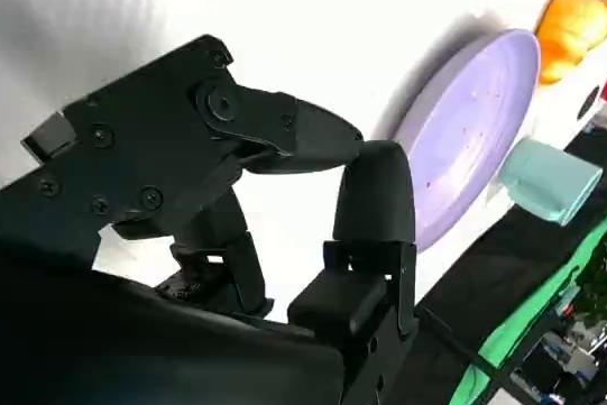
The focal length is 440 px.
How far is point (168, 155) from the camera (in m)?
0.07
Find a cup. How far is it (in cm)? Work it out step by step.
Pixel: (549, 180)
Edge pixels: (530, 213), (561, 151)
Size in the image = √((561 - 530)² + (213 - 151)²) = 69 px
True size ≈ 8.2 cm
Depth = focal length × true size / size in the image = 440 × 8.2 / 69 = 52.3 cm
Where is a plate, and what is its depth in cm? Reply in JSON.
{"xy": [465, 136], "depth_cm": 38.0}
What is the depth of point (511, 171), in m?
0.52
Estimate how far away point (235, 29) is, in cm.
16.5
